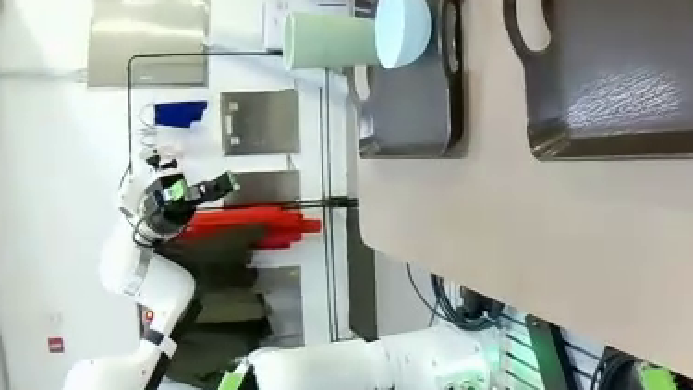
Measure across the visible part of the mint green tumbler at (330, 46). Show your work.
Physical size ≈ 7.5 cm
Edge pixels: (329, 16), (331, 68)
Size in pixels = sqrt((331 - 329)^2 + (68 - 16)^2) = 52 px
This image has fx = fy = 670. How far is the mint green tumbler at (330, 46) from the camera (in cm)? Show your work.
Depth = focal length * physical size / size in pixels = 670 * 7.5 / 52 = 96.6 cm
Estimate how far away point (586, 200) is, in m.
0.57
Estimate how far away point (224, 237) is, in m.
4.27
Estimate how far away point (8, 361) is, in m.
3.77
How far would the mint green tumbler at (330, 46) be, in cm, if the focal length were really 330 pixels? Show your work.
Depth = focal length * physical size / size in pixels = 330 * 7.5 / 52 = 47.6 cm
